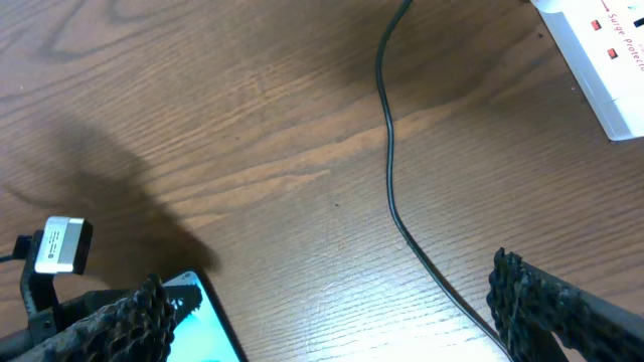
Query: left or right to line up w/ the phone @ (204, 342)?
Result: Left, judging by the image.
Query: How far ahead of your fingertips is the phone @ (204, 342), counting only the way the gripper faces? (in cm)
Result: It's 13.9 centimetres.
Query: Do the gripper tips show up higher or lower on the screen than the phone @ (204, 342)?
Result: In the picture, the gripper tips appear higher than the phone @ (204, 342).
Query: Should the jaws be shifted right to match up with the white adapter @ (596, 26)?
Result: yes
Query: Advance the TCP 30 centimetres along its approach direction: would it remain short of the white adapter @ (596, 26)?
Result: no
